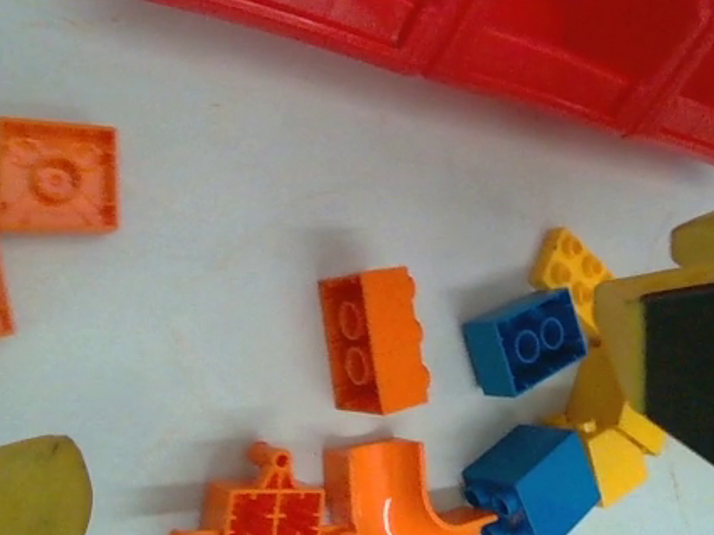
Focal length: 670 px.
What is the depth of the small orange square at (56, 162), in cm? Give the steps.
Real size ~ 3.2 cm
Edges: (56, 122), (56, 232)
Size in pixels = 232 - 122 = 110 px
Distance = focal length * real size / size in pixels = 670 * 3.2 / 110 = 19.5 cm
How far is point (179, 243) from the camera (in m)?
0.218
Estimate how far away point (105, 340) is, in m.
0.201
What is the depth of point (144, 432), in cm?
20.2
